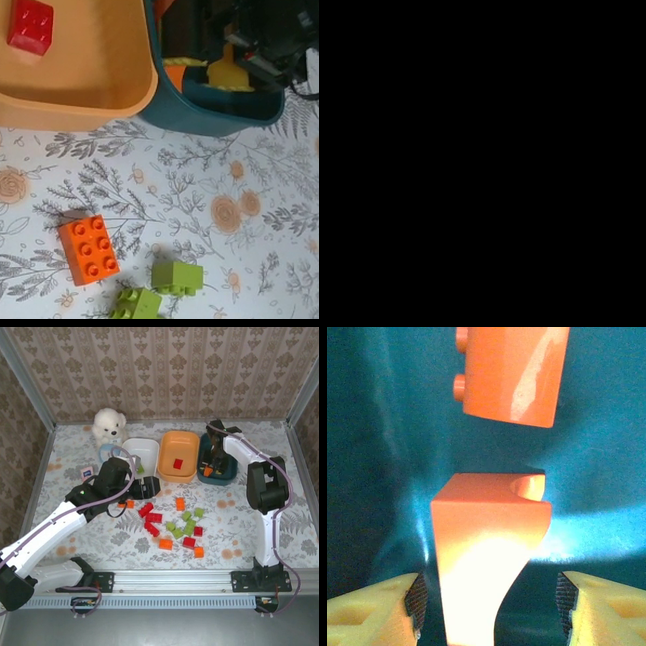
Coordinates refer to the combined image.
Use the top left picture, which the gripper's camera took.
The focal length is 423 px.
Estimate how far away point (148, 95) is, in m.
0.327
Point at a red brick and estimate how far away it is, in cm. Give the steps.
Location: (31, 24)
Edges: (27, 50), (34, 0)
Span in the image = sqrt((34 - 27)^2 + (50 - 0)^2) = 50 px
Physical span ≈ 4.2 cm
Depth = focal length * physical span / span in the image = 423 * 4.2 / 50 = 35.5 cm
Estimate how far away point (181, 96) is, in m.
0.343
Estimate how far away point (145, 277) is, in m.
0.361
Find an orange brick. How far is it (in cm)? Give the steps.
Location: (89, 249)
Edges: (79, 219), (98, 280)
Span in the image = sqrt((98 - 79)^2 + (280 - 219)^2) = 64 px
Physical span ≈ 4.7 cm
Depth = focal length * physical span / span in the image = 423 * 4.7 / 64 = 31.1 cm
